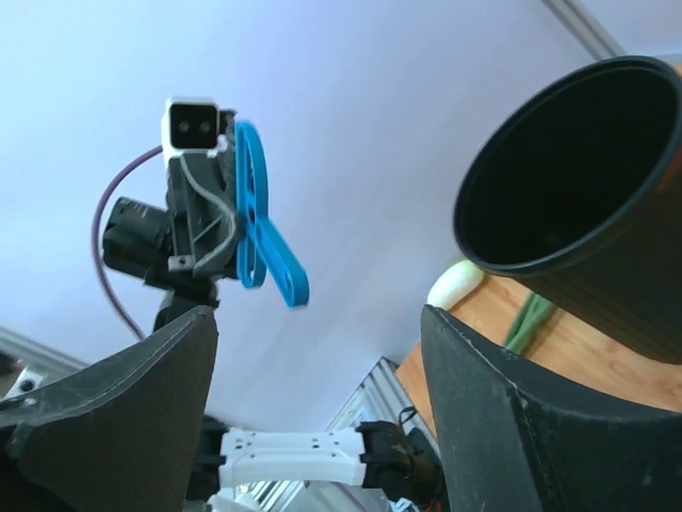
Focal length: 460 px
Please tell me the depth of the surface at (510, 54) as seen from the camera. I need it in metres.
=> 0.835 m
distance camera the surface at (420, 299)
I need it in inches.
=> 37.8 in
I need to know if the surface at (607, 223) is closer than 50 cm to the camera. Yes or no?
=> Yes
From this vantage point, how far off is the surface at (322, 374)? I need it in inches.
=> 37.9 in
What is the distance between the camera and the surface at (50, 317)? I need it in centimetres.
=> 76.8 cm
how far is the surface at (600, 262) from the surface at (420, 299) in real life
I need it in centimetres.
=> 58.6 cm
